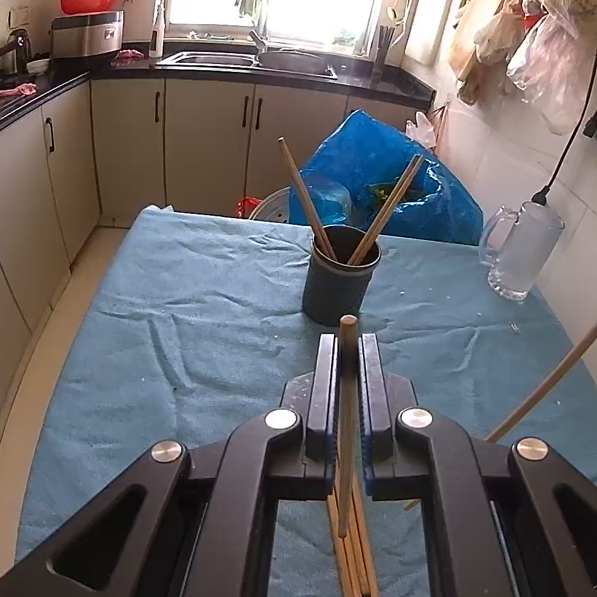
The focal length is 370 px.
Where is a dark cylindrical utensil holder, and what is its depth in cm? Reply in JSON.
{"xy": [333, 291], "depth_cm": 42.0}
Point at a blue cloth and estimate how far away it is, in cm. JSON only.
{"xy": [193, 335], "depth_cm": 38.9}
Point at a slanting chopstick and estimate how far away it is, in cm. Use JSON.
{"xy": [290, 162], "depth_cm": 38.6}
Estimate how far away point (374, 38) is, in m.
1.69
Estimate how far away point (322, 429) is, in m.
0.08
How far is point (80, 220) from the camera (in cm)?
128.4
